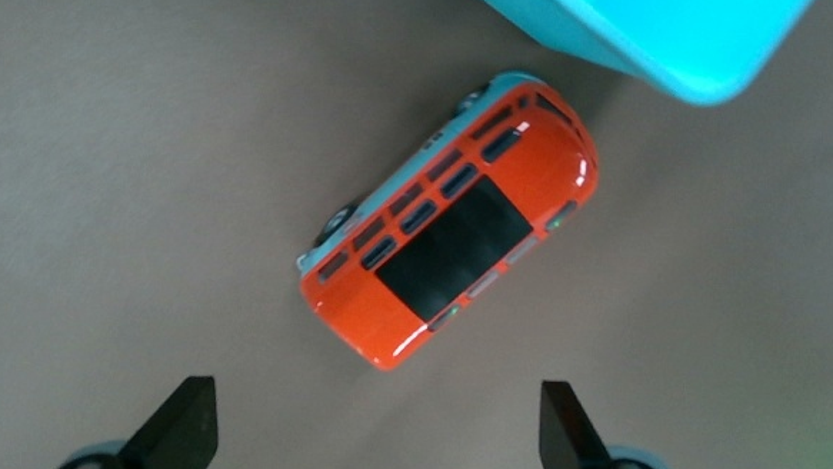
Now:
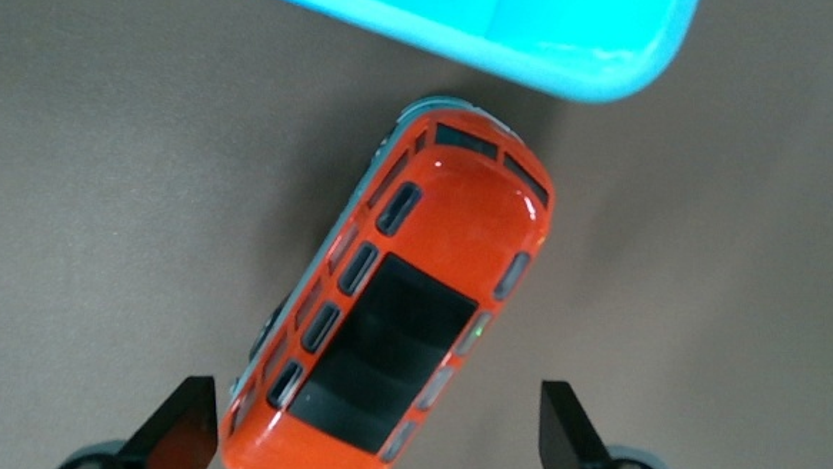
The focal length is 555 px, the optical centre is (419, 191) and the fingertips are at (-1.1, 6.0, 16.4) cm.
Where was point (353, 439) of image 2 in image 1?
[415, 307]
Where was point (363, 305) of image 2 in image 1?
[455, 208]
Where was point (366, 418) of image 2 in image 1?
[430, 293]
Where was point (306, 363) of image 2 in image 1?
[400, 241]
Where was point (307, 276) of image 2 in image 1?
[401, 179]
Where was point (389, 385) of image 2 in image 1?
[456, 272]
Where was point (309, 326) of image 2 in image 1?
[408, 214]
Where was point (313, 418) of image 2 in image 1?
[393, 283]
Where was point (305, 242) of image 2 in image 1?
[386, 156]
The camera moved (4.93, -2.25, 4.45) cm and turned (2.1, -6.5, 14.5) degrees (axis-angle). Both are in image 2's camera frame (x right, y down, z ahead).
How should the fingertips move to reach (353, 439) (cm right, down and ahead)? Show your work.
In image 1: (415, 307)
Lens distortion: small
With the camera's turn undone = (415, 307) rotated by (-2.1, 6.5, -14.5) degrees = (510, 319)
Shift in x = 510 - 353 = 157 px
Pixels from centre = 510 - 419 = 91 px
Depth = (focal length * move right - pixels from centre * move ahead) / shift = (555 * 4.93 - 91 * 4.45) / 157 = (2736.15 - 404.95) / 157 = 2331.2 / 157 = 14.8 cm
Right of the camera = (x - centre x) * depth / focal length = (353 - 419) * 14.8 / 555 = -1.8 cm
Down from the camera = (y - centre y) * depth / focal length = (439 - 191) * 14.8 / 555 = 6.6 cm
Offset = (right, down, depth) - fingertips = (-1.8, 6.6, 14.8) - (-1.1, 6.0, 16.4) = (-0.7, 0.6, -1.6) cm
Between the fingers? yes
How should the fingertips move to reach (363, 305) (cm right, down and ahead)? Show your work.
In image 1: (455, 208)
Lens distortion: small
With the camera's turn undone = (455, 208) rotated by (-2.1, 6.5, -14.5) degrees = (524, 211)
Shift in x = 524 - 363 = 161 px
Pixels from centre = 524 - 419 = 105 px
Depth = (focal length * move right - pixels from centre * move ahead) / shift = (555 * 4.93 - 105 * 4.45) / 161 = (2736.15 - 467.25) / 161 = 2268.9 / 161 = 14.1 cm
Right of the camera = (x - centre x) * depth / focal length = (363 - 419) * 14.1 / 555 = -1.4 cm
Down from the camera = (y - centre y) * depth / focal length = (305 - 191) * 14.1 / 555 = 2.9 cm
Offset = (right, down, depth) - fingertips = (-1.4, 2.9, 14.1) - (-1.1, 6.0, 16.4) = (-0.3, -3.1, -2.3) cm
Between the fingers? no
